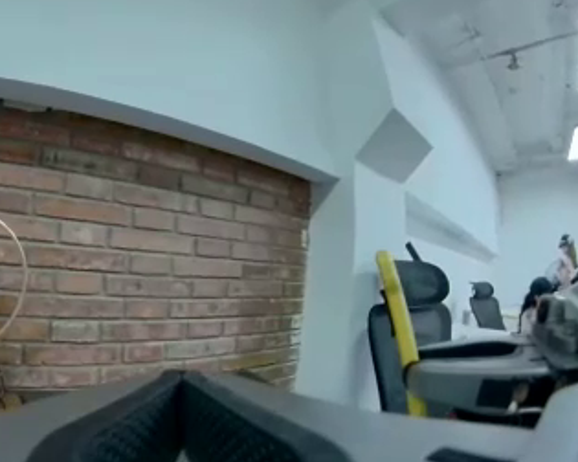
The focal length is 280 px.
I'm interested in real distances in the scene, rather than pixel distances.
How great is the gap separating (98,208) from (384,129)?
91.2 centimetres

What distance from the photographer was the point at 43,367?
41.2cm

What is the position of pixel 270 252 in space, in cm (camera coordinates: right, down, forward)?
(-5.8, 7.0, 93.0)

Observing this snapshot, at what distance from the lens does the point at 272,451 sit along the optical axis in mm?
60

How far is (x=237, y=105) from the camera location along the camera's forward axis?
2.280 ft

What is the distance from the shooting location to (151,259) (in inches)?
24.77

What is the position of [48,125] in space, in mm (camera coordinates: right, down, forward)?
(-526, -258, 449)

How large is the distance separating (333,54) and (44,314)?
1.297 m

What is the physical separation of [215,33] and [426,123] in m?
0.877

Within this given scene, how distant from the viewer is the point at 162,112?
0.536 metres

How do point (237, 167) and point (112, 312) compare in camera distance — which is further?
point (237, 167)

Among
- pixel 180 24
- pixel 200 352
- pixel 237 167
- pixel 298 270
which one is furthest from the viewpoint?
pixel 298 270

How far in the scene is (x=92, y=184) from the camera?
52.8cm

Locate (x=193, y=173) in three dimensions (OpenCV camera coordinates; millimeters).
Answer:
(-258, -165, 734)

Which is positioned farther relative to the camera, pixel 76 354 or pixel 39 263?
pixel 76 354

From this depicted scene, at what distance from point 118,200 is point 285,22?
86.3 cm

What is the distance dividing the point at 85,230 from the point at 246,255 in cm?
48.2

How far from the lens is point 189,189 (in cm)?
72.3

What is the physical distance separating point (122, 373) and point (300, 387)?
0.663m

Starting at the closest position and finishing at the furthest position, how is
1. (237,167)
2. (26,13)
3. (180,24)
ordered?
1. (26,13)
2. (180,24)
3. (237,167)

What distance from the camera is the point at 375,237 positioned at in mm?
1038

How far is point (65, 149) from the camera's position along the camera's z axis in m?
0.479

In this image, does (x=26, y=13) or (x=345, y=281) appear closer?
(x=26, y=13)
